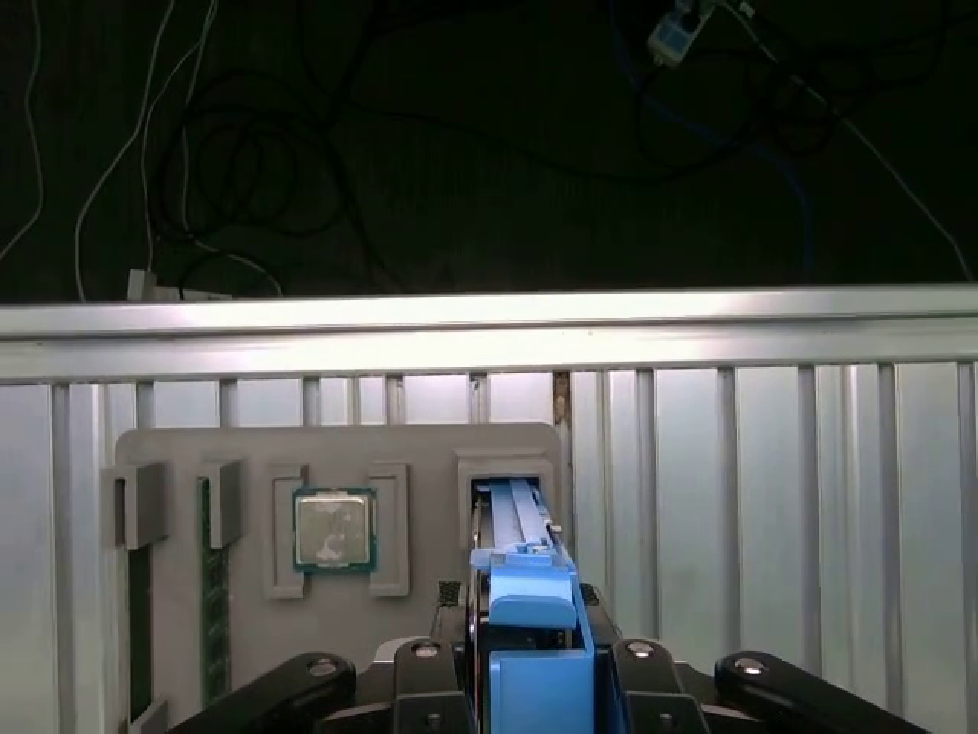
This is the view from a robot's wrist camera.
### In the camera image, is it false that the disk isn't on the processor chip near (333, 531)'s left? Return JSON.
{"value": "no"}

### Which of the disk or the processor chip near (333, 531) would come nearer the other if slid leftward in the camera's view? Return JSON.
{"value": "the disk"}

### To keep a napkin apart from the grey fixture tray near (336, 453), which side of the photo, left or right, should it be placed on? Return JSON.
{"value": "right"}

